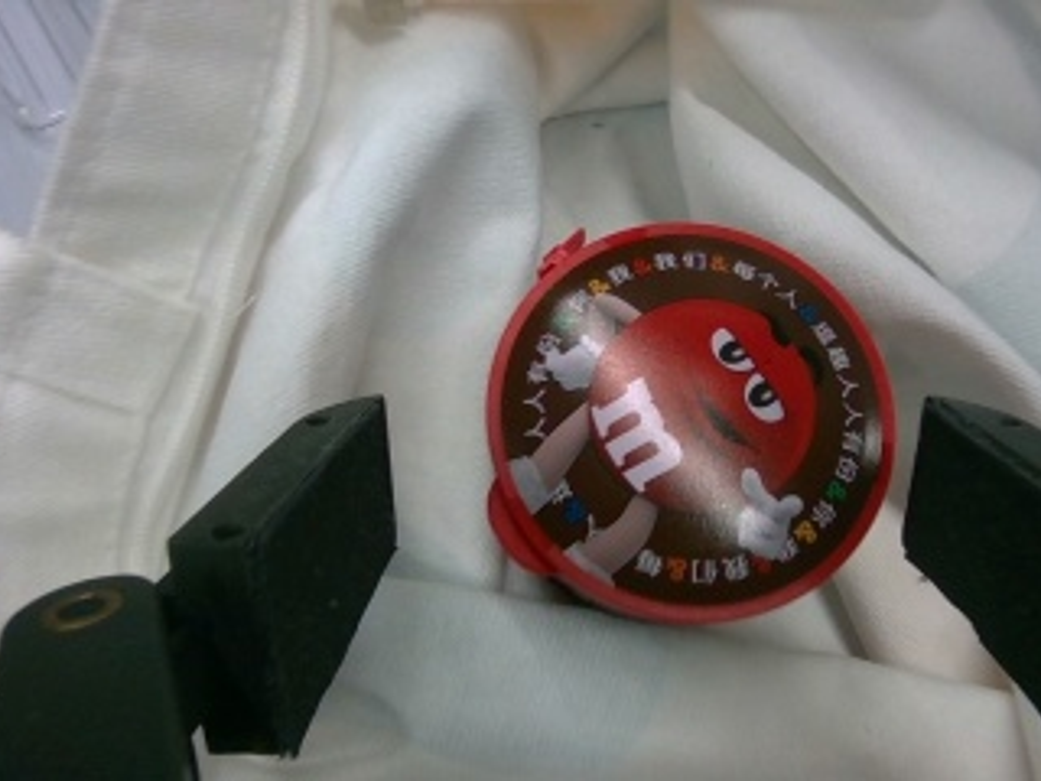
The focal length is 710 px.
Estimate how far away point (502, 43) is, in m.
0.16
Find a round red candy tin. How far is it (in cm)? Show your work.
Position in the image: (691, 408)
Opposite edges: (489, 423), (892, 423)
Span in pixels = 892 - 489 = 403 px
Physical span ≈ 6.3 cm
Depth = focal length × physical span / span in pixels = 710 × 6.3 / 403 = 11.1 cm
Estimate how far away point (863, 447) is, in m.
0.11
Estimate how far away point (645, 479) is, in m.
0.10
